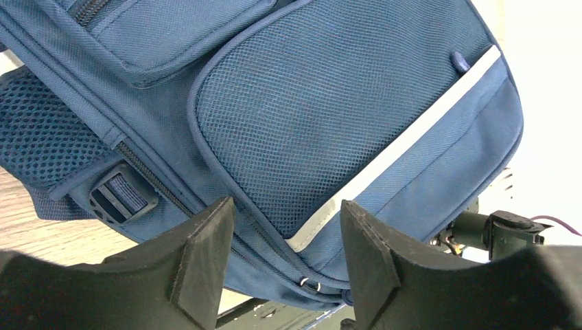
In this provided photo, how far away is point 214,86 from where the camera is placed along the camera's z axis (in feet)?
0.431

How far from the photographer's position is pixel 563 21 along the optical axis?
1.955 feet

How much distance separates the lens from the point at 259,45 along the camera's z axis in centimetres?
14.1

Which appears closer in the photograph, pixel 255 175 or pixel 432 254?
pixel 432 254

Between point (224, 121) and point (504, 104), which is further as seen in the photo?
point (504, 104)

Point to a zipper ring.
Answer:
(309,283)

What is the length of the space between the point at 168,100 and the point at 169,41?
0.96 inches

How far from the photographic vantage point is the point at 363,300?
100mm

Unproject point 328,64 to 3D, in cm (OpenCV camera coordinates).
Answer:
(2.0, -5.5, 16.1)

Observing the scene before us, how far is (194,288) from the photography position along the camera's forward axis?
88 millimetres

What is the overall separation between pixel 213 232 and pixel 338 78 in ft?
0.350

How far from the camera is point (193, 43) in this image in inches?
5.03

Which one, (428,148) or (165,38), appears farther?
(428,148)

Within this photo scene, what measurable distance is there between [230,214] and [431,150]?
0.426 ft

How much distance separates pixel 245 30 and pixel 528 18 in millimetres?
773

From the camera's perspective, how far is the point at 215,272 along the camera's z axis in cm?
11.3

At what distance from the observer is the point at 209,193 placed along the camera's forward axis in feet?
0.453

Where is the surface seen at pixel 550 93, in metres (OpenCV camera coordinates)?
(0.560, -0.157, 0.634)
